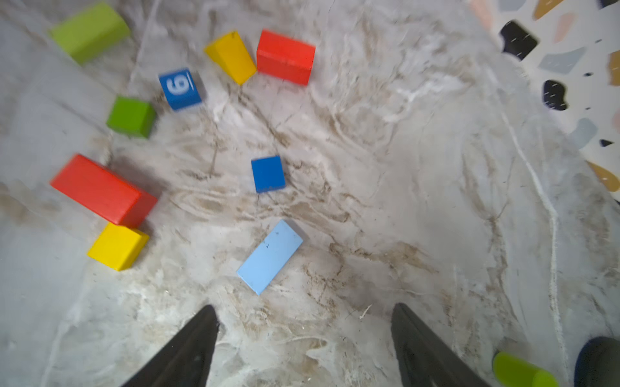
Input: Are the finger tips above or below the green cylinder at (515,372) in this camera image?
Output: Above.
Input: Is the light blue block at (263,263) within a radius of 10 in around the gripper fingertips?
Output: Yes.
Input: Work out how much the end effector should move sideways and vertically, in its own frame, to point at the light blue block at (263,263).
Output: Left 1.4 in, down 2.2 in.
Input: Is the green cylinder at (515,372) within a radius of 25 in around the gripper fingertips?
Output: Yes.
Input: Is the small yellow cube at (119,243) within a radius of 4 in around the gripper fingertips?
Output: No.
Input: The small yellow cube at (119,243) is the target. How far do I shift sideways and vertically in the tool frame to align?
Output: Left 6.0 in, down 1.2 in.
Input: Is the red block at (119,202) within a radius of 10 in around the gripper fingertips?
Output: Yes.
